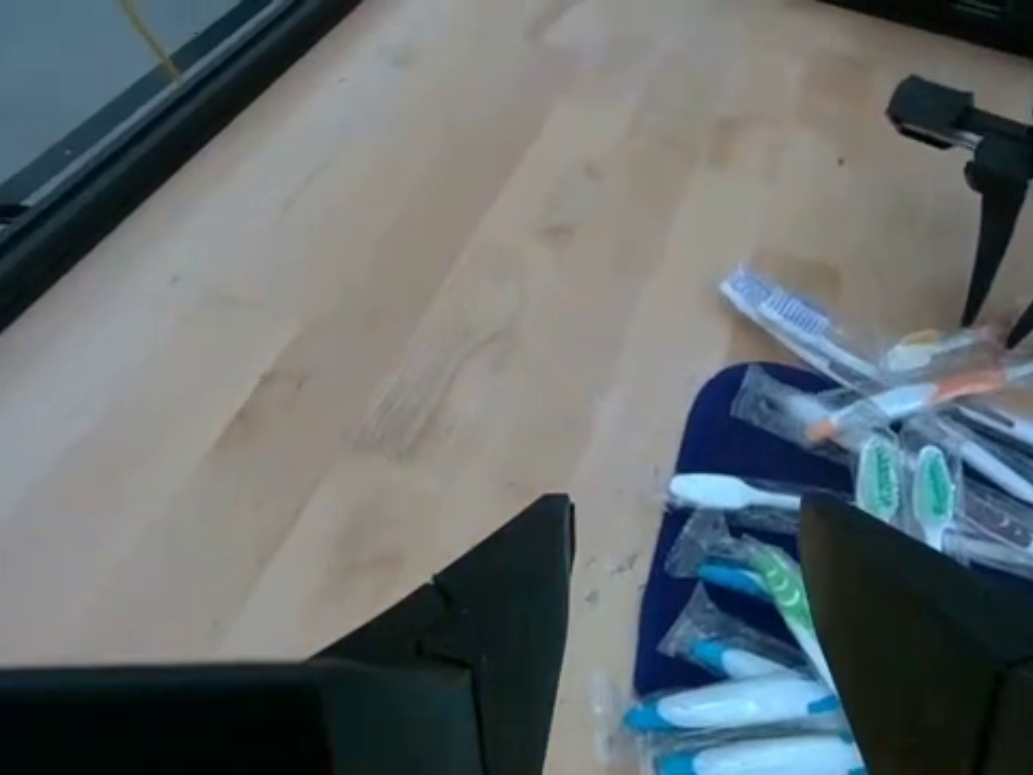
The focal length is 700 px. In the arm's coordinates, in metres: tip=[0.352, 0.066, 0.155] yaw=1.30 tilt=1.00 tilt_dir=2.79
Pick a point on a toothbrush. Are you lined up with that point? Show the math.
Toothbrush: pixel (775, 698)
Going straight down, the gripper lands at: (591, 729)
Error right in the picture ~ 0.060 m
Error up in the picture ~ 0.006 m
Picture right, in the arm's axes = (cos(yaw), sin(yaw)) = (cos(1.30), sin(1.30)) = (0.267, 0.964)
Picture up, in the arm's axes = (-sin(yaw), cos(yaw)) = (-0.964, 0.267)
Move = error right * picture right + error up * picture up = 0.060 * (0.267, 0.964) + 0.006 * (-0.964, 0.267) = (0.010, 0.059) m
Goal = tip + move = (0.352, 0.066) + (0.010, 0.059) = (0.362, 0.125) m
Distance to move = sqrt(0.010**2 + 0.059**2) = 0.060 m
Lined up (within 0.02 m)? 0.060 >= 0.02, so no
